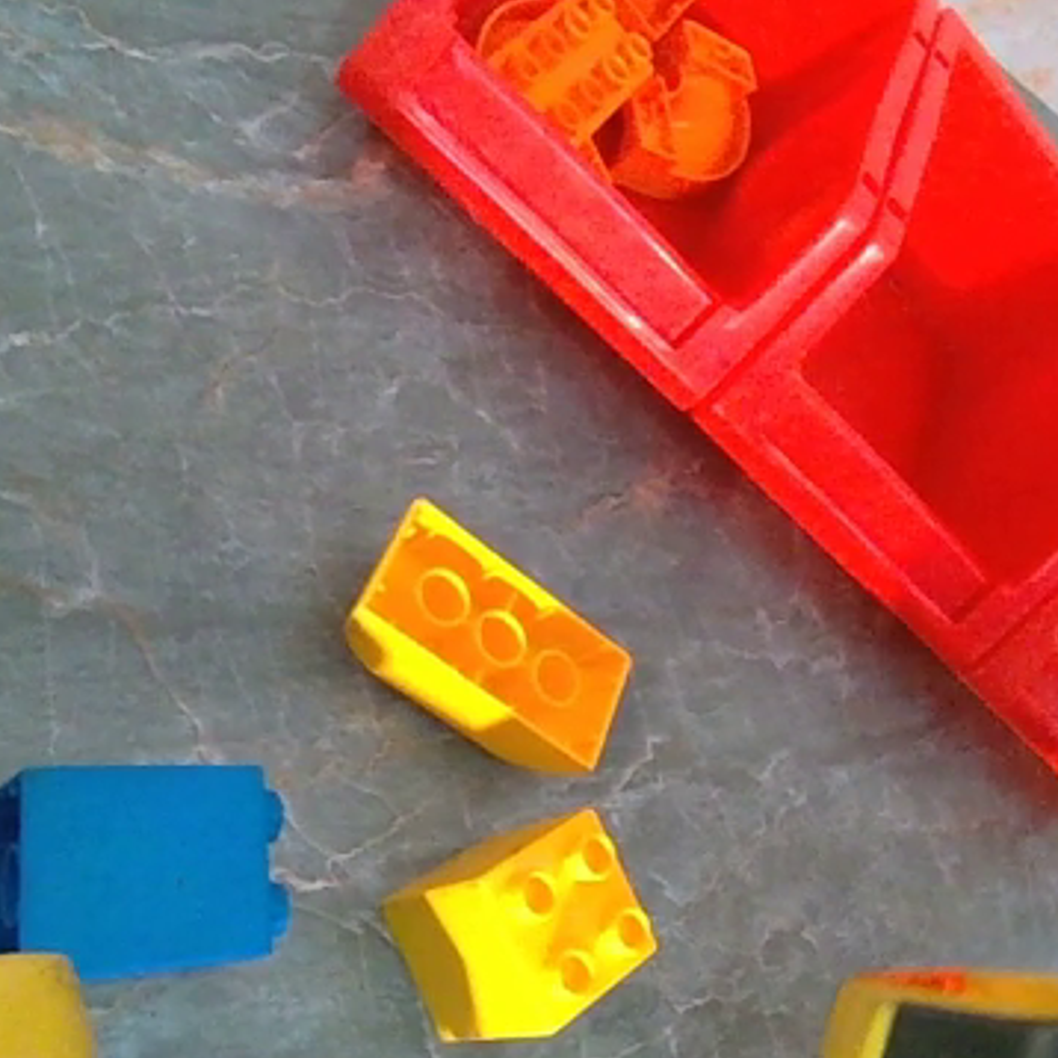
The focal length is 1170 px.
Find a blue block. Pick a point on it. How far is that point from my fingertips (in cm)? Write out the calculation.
Where the fingertips would meet: pixel (647, 1009), depth ≈ 9.4 cm
Blue block: pixel (125, 870), depth ≈ 17.8 cm
Ahead = object depth − fingertip depth = 17.8 − 9.4 = 8.4 cm
Right of the fingertips ≈ -7.9 cm
Down from the fingertips ≈ 1.0 cm
Straight-line distance = √(ahead² + right² + down²) = √(8.4² + (-7.9)² + 1.0²) = 11.6 cm
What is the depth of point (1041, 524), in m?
0.357
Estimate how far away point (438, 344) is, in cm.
29.7
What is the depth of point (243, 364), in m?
0.258
